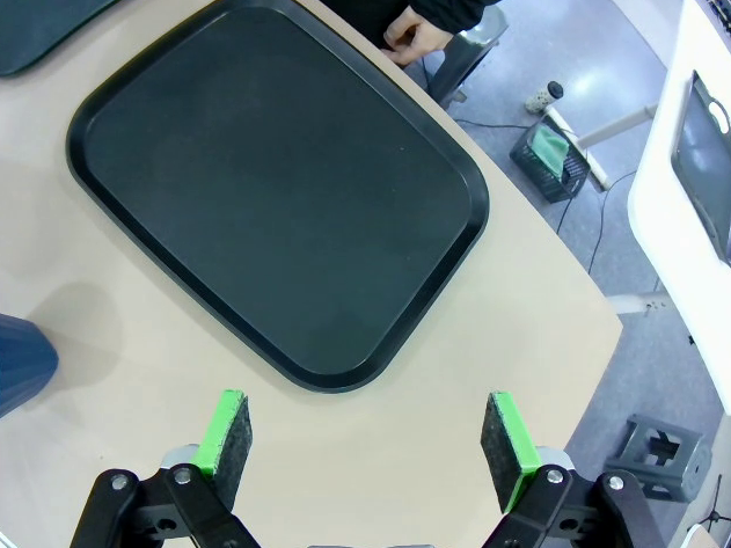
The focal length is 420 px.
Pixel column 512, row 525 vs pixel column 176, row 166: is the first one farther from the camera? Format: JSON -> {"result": false}
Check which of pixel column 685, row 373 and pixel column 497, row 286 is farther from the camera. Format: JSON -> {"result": "pixel column 685, row 373"}
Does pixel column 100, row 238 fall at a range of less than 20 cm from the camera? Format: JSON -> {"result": false}
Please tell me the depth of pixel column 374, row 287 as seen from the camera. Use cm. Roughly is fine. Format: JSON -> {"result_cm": 36}
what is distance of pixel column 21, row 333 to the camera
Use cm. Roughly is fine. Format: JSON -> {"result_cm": 22}
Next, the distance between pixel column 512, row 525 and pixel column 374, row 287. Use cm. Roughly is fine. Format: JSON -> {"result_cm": 29}
